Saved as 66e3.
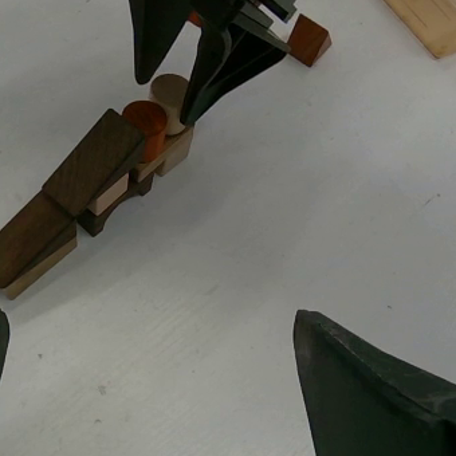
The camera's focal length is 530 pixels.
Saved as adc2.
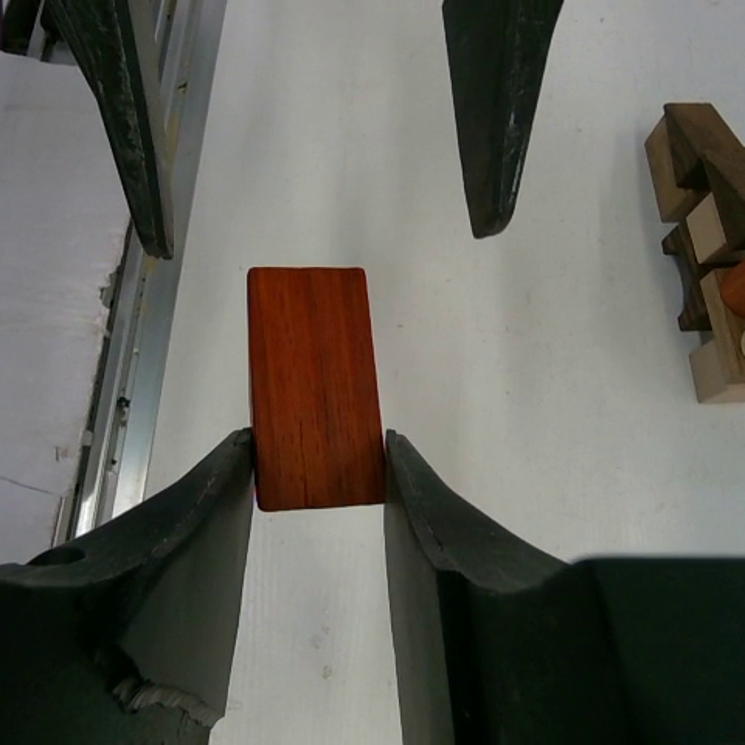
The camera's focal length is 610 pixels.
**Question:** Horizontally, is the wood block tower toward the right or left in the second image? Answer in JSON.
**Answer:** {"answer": "right"}

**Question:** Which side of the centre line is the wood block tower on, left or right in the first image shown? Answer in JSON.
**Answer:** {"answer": "left"}

